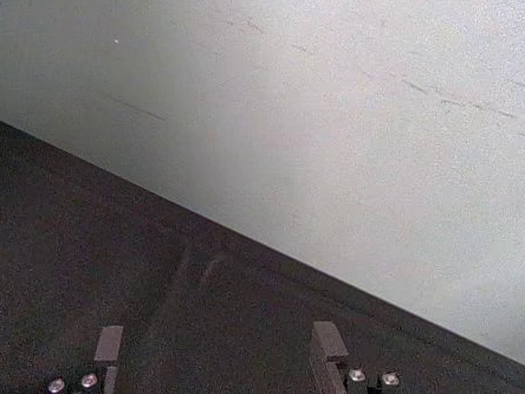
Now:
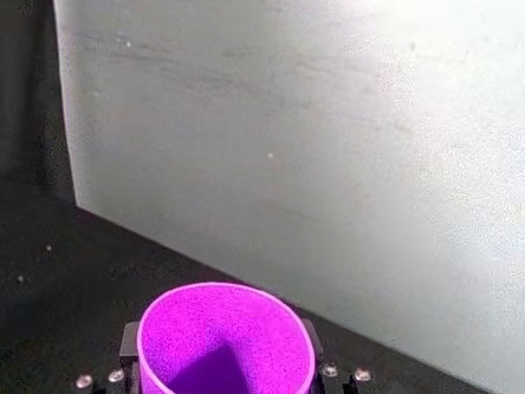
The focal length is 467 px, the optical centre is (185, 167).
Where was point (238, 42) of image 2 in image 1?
out of view
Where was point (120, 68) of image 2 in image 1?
out of view
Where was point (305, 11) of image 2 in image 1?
out of view
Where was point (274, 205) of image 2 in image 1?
[114, 98]
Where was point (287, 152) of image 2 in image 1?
[134, 38]
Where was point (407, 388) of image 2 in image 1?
[232, 258]
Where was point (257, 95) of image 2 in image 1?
out of view
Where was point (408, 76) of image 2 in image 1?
out of view
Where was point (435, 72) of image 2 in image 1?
out of view
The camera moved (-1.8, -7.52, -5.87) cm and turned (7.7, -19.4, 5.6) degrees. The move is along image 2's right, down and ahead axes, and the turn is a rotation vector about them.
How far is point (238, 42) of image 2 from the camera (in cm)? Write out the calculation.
Same point in image 1: out of view, so can't triangulate
Estimated depth ≈ 76.0 cm
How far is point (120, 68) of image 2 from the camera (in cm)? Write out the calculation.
Same point in image 1: out of view, so can't triangulate
Estimated depth ≈ 92.1 cm
